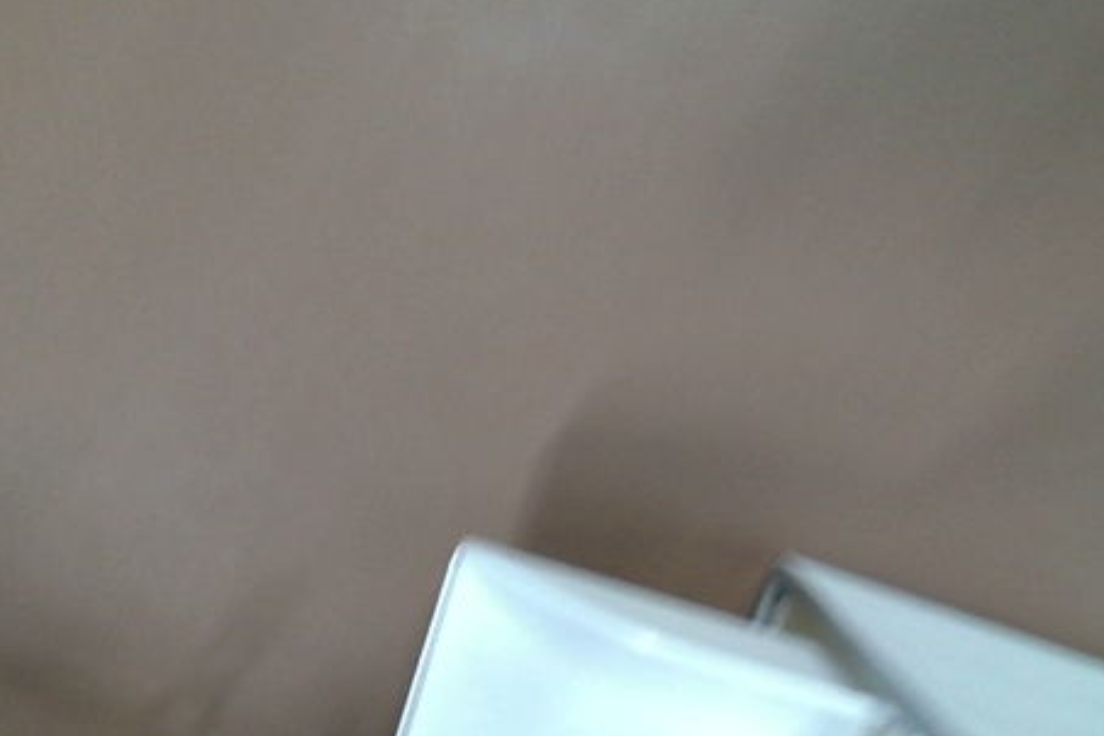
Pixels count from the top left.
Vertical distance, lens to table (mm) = 430
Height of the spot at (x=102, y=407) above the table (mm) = 0
